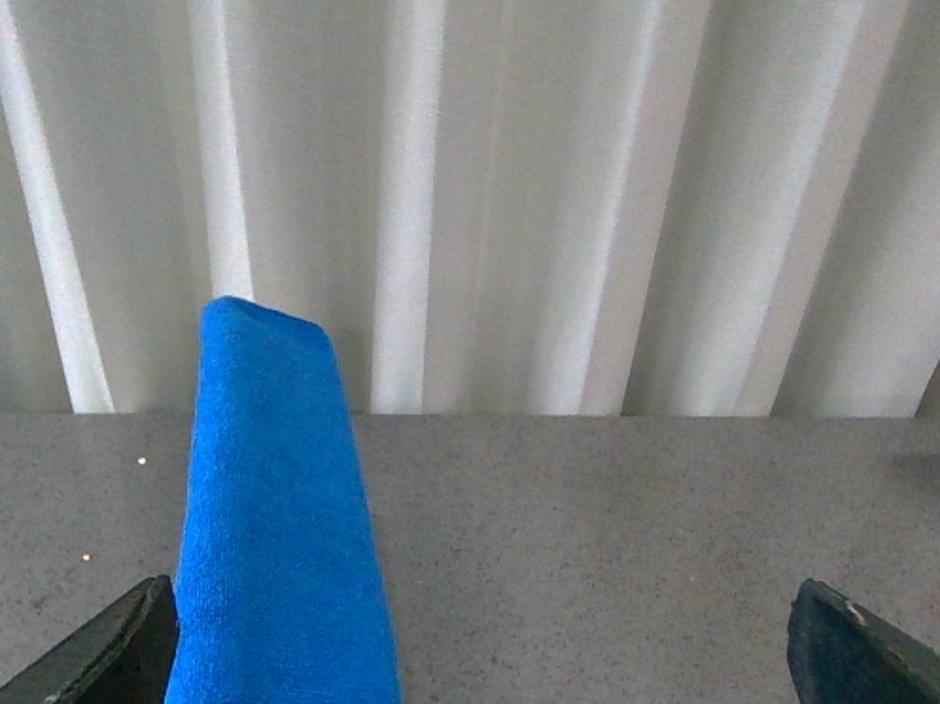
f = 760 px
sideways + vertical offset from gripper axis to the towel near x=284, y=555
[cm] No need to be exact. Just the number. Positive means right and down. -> [-6, 14]
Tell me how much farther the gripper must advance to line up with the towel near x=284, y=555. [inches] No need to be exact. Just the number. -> 8
